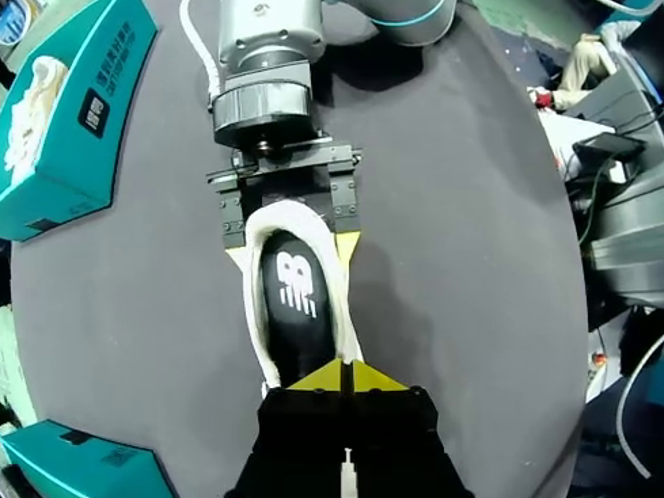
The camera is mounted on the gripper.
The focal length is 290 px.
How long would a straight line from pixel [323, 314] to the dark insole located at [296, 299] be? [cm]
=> 2.7 cm.
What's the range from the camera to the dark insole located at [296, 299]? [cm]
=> 24.6 cm.
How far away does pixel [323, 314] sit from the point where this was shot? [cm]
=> 24.4 cm.
